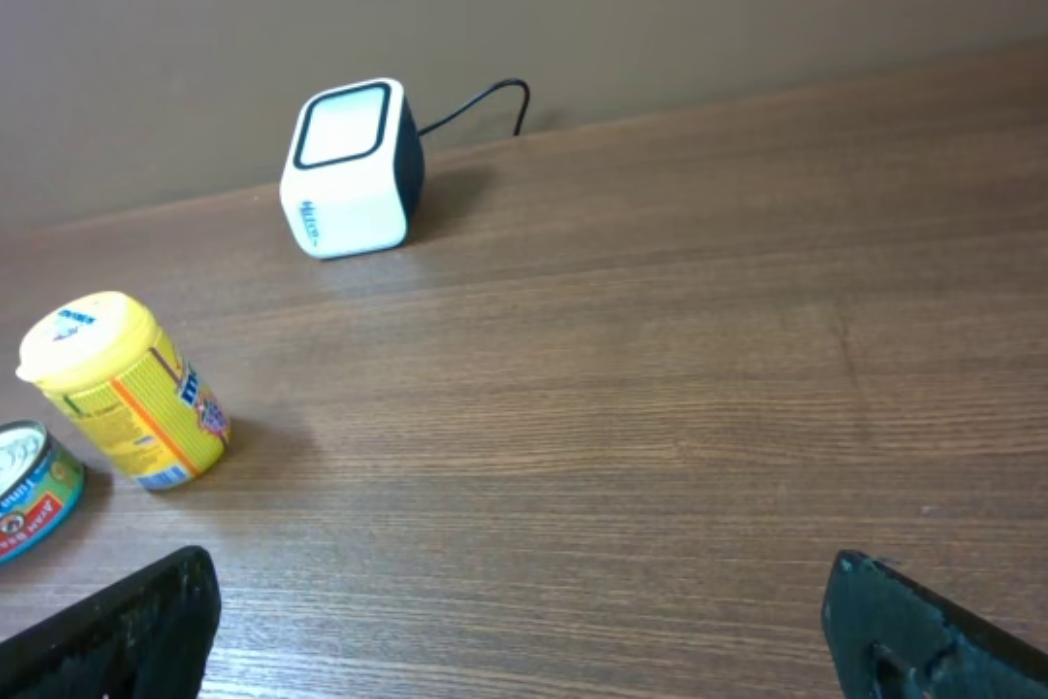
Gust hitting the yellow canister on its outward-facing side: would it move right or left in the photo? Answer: right
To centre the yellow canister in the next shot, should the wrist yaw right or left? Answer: left
